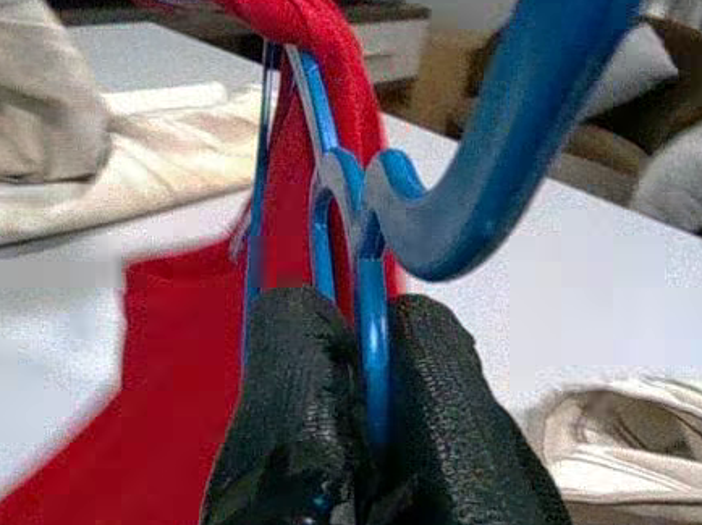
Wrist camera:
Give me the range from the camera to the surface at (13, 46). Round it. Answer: 43 centimetres.
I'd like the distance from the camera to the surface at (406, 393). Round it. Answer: 7 centimetres.
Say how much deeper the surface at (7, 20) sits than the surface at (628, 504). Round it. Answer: 20 centimetres.
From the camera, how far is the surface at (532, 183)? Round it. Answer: 7 centimetres.
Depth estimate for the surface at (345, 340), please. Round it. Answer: 8 centimetres.
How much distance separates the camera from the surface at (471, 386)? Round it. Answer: 7 centimetres.
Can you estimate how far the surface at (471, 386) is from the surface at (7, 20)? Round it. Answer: 46 centimetres.
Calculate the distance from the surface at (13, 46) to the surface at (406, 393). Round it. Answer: 46 centimetres.
